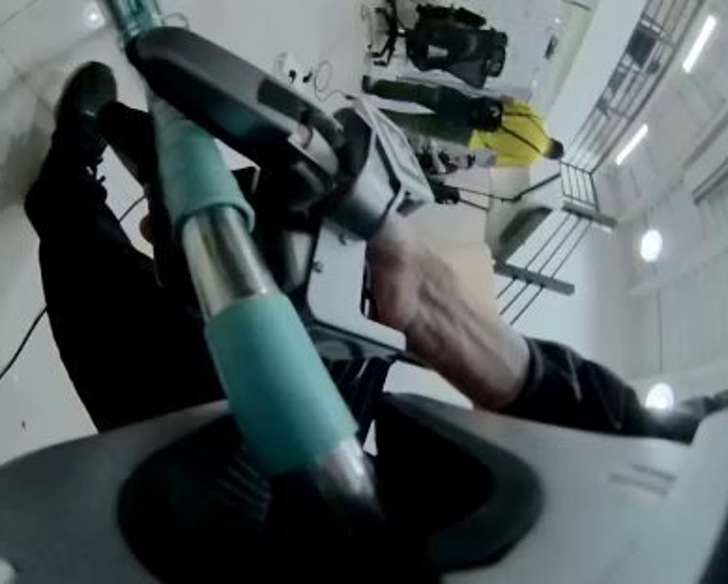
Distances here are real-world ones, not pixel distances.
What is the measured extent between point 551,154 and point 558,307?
98.33 inches

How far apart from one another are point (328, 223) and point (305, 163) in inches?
1.29

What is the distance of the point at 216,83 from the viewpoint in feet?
0.287

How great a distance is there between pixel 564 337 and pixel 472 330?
171.33 inches

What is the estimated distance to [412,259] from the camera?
20.1 cm

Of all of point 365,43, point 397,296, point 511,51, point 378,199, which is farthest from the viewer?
point 511,51

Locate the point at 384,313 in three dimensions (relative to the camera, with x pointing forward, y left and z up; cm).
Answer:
(19.7, -1.4, -1.5)

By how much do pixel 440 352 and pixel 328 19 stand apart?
174.3 cm

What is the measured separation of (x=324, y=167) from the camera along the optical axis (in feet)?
0.414

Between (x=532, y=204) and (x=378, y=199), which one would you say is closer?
(x=378, y=199)

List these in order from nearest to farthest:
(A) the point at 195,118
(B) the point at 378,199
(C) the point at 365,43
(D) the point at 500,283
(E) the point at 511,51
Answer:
(A) the point at 195,118 → (B) the point at 378,199 → (C) the point at 365,43 → (E) the point at 511,51 → (D) the point at 500,283

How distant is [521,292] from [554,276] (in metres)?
0.716

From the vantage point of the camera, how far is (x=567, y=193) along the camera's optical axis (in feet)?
13.664

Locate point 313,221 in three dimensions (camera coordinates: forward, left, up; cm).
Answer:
(13.9, 2.5, 3.6)

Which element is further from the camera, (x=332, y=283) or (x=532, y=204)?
(x=532, y=204)

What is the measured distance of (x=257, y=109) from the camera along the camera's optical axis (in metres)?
0.100

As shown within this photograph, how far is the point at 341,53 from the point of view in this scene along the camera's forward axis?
4.634 feet

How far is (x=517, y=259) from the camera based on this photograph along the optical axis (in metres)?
3.925

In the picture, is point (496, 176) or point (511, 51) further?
point (496, 176)

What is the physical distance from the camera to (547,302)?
3.737 metres

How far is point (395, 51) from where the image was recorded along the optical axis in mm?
2090

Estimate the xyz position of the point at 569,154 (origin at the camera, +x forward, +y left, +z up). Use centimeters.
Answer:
(417.0, -369.0, 229.9)

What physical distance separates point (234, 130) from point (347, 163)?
0.059 m
